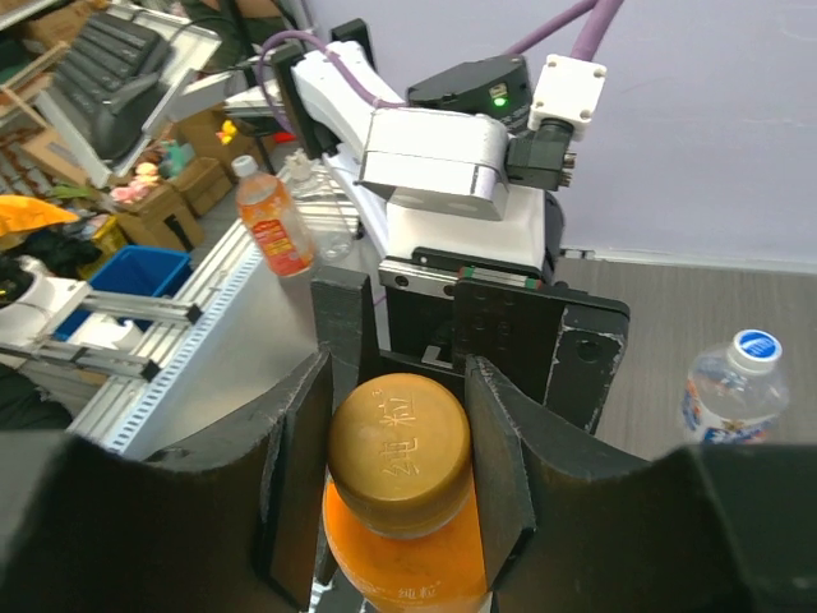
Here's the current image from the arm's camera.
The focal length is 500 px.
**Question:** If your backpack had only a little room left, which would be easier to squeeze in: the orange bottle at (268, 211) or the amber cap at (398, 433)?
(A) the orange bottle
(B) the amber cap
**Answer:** (B) the amber cap

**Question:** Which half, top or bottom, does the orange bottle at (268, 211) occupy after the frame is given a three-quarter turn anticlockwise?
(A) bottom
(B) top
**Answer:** (B) top

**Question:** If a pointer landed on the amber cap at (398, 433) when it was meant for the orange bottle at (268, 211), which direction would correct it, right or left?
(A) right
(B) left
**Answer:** (B) left

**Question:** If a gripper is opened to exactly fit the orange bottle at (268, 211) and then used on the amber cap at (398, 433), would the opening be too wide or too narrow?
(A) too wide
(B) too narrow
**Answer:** (A) too wide

